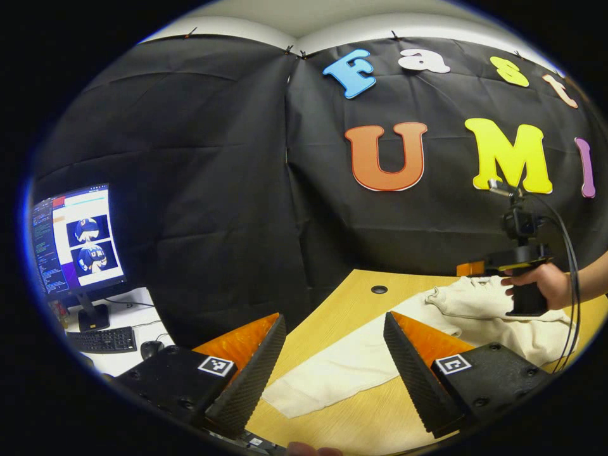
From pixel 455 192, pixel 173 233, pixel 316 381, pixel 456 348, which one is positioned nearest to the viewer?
pixel 456 348

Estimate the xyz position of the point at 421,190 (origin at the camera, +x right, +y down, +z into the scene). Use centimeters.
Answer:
(38.9, -14.6, 58.7)

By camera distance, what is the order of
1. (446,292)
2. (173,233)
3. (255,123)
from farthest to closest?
(255,123), (173,233), (446,292)

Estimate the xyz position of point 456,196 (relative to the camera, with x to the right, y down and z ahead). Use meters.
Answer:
(0.486, -0.122, 0.513)

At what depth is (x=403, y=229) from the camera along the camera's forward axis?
2.124 ft

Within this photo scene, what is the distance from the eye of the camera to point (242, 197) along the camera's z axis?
28.59 inches

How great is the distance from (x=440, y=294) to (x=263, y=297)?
64.9cm

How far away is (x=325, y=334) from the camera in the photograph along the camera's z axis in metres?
0.379

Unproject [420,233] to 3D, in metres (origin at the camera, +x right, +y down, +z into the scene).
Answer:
(0.398, 0.020, 0.610)

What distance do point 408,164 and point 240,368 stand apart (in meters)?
0.735

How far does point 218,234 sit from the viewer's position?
69.1cm

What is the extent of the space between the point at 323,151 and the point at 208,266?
0.658 m

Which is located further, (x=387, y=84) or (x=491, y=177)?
(x=387, y=84)

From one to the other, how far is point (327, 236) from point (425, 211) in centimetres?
40.7

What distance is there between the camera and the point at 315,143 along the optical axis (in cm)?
74.9

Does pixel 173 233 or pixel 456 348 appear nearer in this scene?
pixel 456 348

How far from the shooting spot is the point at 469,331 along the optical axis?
0.254 m

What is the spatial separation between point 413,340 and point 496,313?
41.9 cm

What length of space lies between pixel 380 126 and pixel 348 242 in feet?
1.759

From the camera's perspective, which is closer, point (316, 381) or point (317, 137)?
point (316, 381)

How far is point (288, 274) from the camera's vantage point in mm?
826

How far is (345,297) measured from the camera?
0.532 meters

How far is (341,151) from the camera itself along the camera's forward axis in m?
0.734
